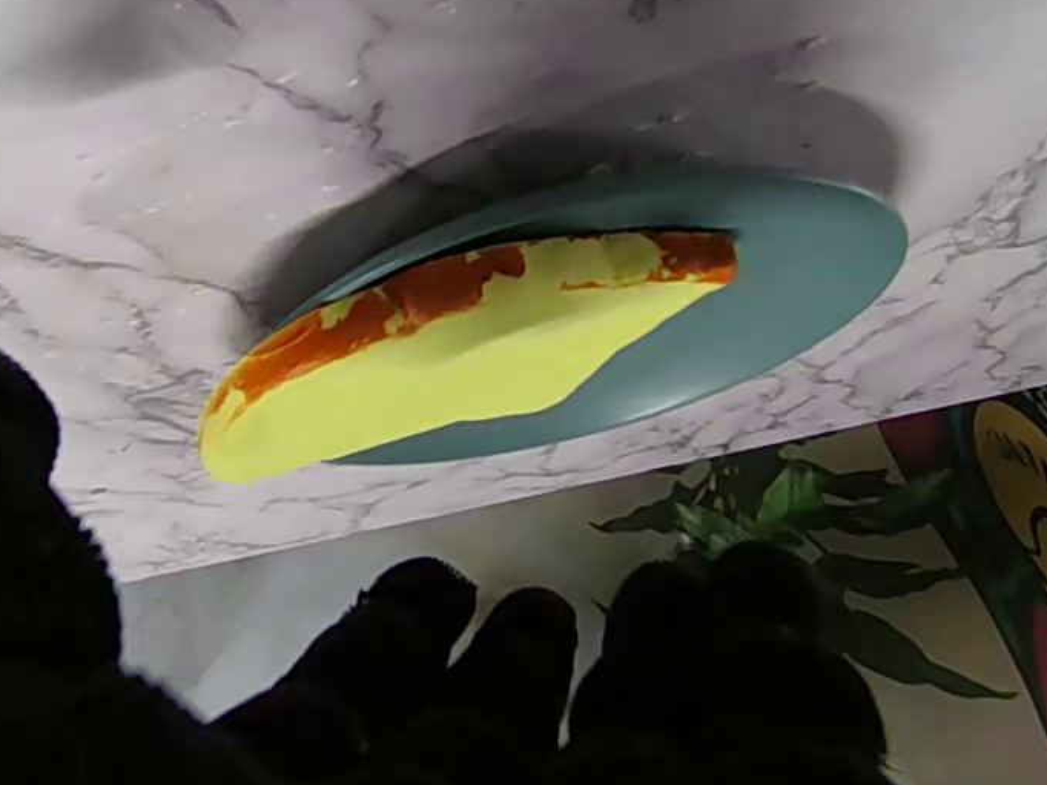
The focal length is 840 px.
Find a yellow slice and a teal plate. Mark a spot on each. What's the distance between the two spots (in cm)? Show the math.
Yellow slice: at (470, 343), depth ≈ 19.1 cm
Teal plate: at (819, 235), depth ≈ 20.3 cm
Difference in the image plane ≈ 8.9 cm
Depth difference = 20.3 − 19.1 = 1.2 cm
Distance = √(difference in the image plane² + depth difference²) = √(8.9² + 1.2²) = 9.0 cm
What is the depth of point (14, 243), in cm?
17.0
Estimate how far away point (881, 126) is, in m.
0.193
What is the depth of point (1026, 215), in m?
0.259
